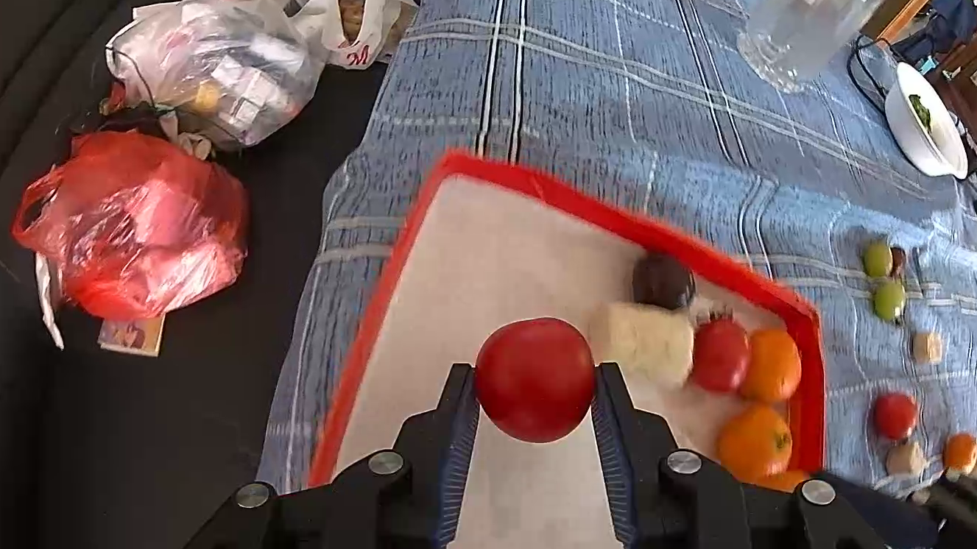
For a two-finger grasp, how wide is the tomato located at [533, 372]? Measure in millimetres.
It measures about 30 millimetres.
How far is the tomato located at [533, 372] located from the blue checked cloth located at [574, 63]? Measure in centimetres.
Around 21.4 centimetres.
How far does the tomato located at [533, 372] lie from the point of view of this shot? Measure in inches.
The depth is 4.2 inches.
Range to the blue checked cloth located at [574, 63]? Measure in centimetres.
Its depth is about 26.0 centimetres.
